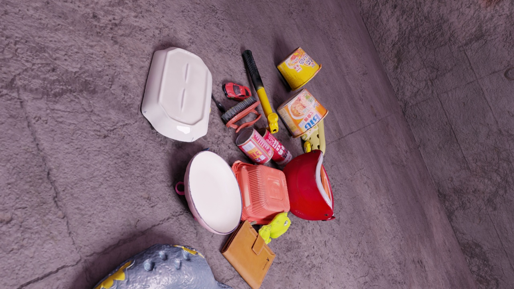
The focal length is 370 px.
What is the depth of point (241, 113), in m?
0.993
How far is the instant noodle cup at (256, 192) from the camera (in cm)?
96.6
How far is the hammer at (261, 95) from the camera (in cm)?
113.5
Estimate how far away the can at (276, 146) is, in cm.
109.7
